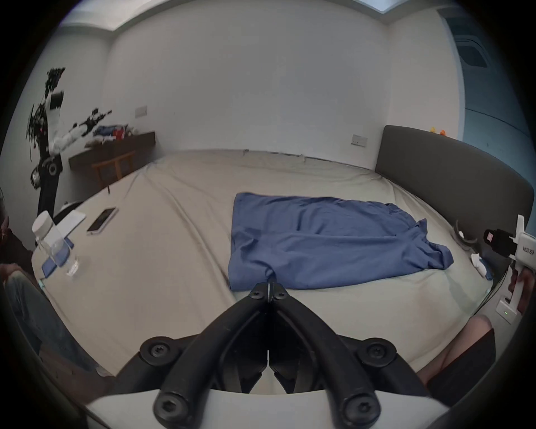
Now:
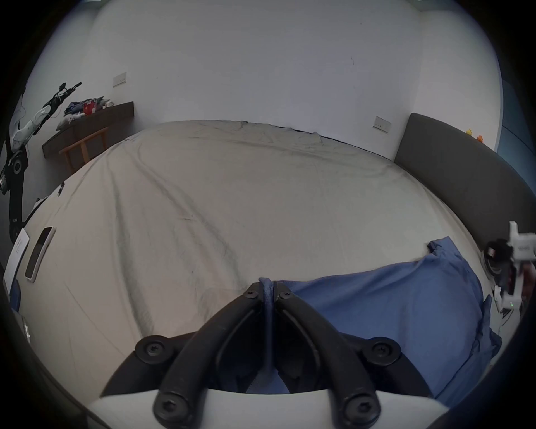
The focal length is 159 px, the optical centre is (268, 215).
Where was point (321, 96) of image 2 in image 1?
[304, 124]
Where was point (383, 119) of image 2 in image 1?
[359, 136]
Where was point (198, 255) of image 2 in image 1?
[223, 211]
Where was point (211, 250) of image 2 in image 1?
[229, 209]
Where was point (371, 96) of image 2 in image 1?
[346, 118]
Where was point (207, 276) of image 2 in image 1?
[228, 217]
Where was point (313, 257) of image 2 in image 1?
[277, 212]
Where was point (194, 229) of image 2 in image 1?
[221, 203]
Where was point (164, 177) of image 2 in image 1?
[198, 184]
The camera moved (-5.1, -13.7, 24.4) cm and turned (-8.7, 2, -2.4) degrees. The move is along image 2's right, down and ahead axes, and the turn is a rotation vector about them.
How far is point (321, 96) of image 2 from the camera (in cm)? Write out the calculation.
In image 1: (304, 124)
Lens distortion: too large to triangulate
Depth by eye ≈ 84.1 cm
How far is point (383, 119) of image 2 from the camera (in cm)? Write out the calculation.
In image 1: (359, 136)
Lens distortion: too large to triangulate
Depth by eye ≈ 88.4 cm
